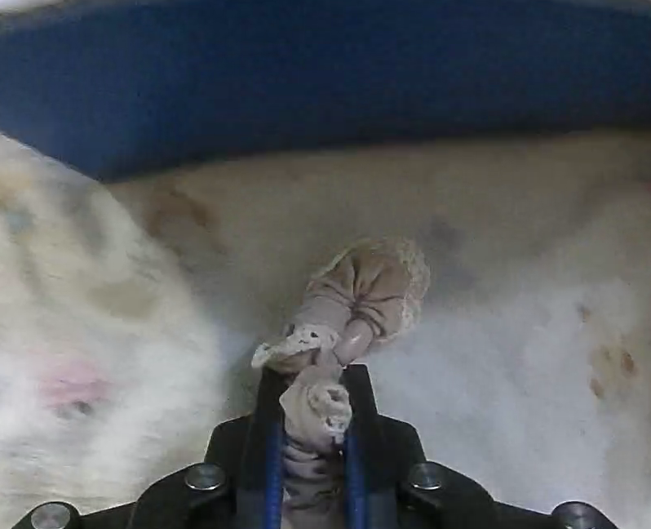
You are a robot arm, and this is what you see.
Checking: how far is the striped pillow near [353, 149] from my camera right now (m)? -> I'd need a view that shows the striped pillow, and this one doesn't.
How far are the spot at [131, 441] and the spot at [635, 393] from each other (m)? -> roughly 0.158 metres
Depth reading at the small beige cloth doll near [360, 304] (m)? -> roughly 0.129 metres
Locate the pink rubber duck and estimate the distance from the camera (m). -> There isn't a pink rubber duck in this view.
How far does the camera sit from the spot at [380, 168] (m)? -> roughly 0.155 metres
